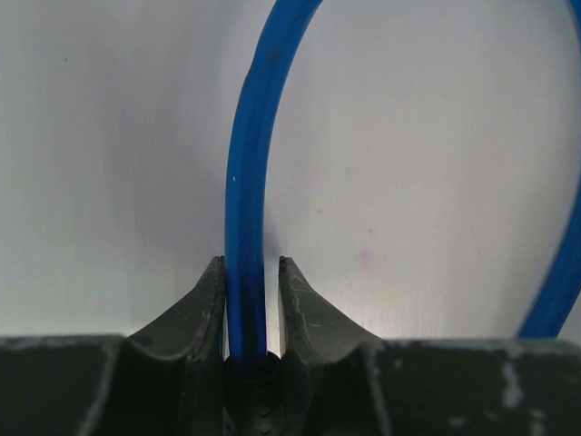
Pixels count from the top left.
> The point at (578, 302) is how far from the camera, in metres? Reply in plain English.
0.195 m or so.
> Can you tell how far the point at (203, 263) is from the camera, in metres? Reply in plain English.
Around 0.145 m.
> I want to know how far the point at (578, 302) is from the point at (115, 85). Measure in metres. Reply in plain English.
Around 0.224 m.
> how far away is the point at (370, 100) from the point at (188, 242)
Measure in metres. Reply in plain English.
Best guess: 0.087 m.
> Compute the depth of the point at (370, 100) in camera coordinates. Measure in metres. Reply in plain English.
Maybe 0.152 m.
> What distance is the point at (325, 24) from the camera at, in metres? Reply in plain English.
Around 0.142 m.
